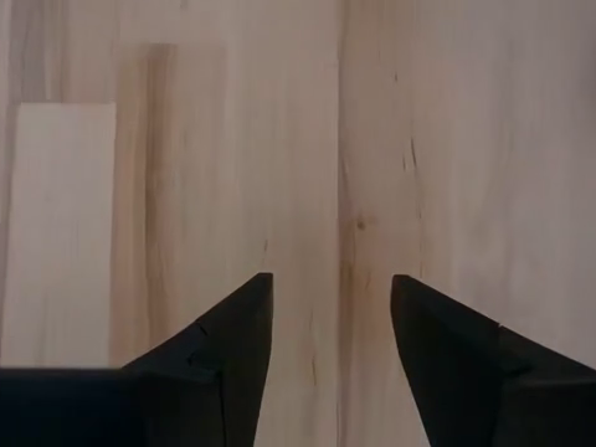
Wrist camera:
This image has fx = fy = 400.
[INFO] the spot at (324,327) depth: 16.3 cm
[INFO] the spot at (420,339) vs the spot at (191,167) nearer: the spot at (420,339)
[INFO] the spot at (258,135) depth: 16.7 cm
[INFO] lens-to-spot at (18,358) distance: 16.2 cm
